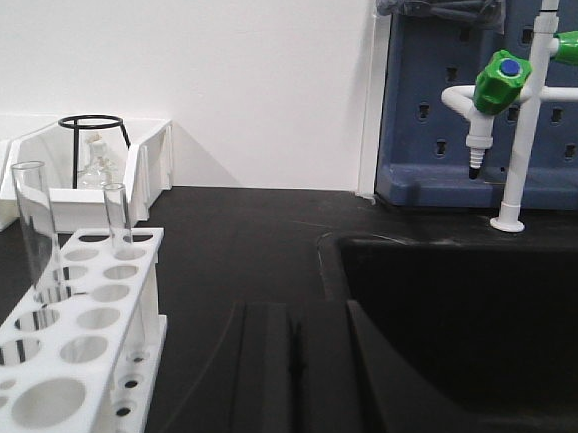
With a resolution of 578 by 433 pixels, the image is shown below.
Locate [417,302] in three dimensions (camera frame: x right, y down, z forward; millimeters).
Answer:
(172, 116, 666)

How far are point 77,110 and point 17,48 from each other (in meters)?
0.12

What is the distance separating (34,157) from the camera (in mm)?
661

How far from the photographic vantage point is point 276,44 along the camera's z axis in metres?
0.76

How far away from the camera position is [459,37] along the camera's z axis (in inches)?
28.72

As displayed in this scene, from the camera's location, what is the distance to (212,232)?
25.92 inches

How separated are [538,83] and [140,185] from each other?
20.55 inches

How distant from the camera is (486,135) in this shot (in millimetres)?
496

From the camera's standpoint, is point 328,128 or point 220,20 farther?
point 328,128

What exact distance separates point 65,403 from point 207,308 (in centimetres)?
25.2

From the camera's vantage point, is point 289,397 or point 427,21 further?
point 427,21

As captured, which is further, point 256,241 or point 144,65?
point 144,65

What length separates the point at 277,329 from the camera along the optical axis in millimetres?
102

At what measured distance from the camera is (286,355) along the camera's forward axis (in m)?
0.09

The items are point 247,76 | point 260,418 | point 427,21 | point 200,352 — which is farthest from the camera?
point 247,76

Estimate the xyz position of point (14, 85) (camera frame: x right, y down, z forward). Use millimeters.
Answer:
(-428, -205, 781)

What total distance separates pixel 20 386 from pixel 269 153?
0.61 metres

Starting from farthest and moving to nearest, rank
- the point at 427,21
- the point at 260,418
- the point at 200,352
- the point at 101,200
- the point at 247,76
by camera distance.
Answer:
1. the point at 247,76
2. the point at 427,21
3. the point at 101,200
4. the point at 200,352
5. the point at 260,418

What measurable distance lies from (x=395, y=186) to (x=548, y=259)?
22.1cm

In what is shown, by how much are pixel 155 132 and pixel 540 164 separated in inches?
23.87

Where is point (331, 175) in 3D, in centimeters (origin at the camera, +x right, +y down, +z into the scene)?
(7.3, -7.0, 83.5)

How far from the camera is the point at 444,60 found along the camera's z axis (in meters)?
0.74

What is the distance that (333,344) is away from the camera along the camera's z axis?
0.326ft
